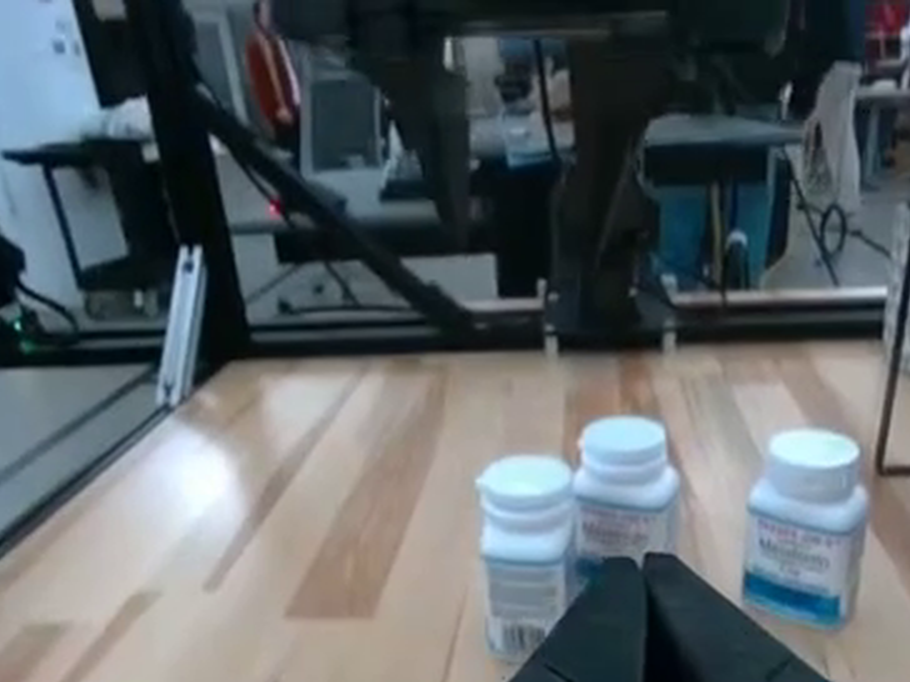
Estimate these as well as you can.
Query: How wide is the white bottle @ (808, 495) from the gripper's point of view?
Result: 4.8 cm.
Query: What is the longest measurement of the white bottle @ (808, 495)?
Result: 8.8 cm.
